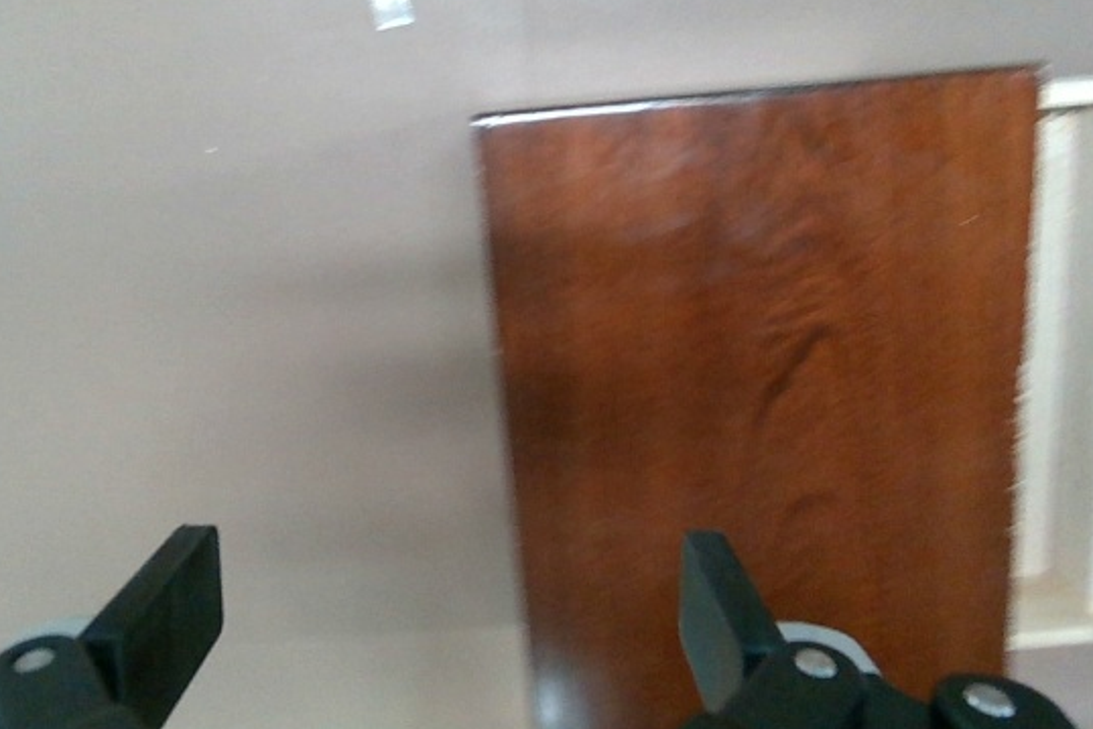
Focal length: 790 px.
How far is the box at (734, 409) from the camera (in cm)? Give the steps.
Physical size: about 25.0 cm
Opposite edges: (507, 433), (1016, 380)
Apparent size = sqrt((1016 - 507)^2 + (433 - 380)^2) = 512 px
Distance from the camera = focal length * physical size / apparent size = 790 * 25.0 / 512 = 38.6 cm
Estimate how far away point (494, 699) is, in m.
0.667
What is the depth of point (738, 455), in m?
0.390
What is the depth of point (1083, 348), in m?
0.467
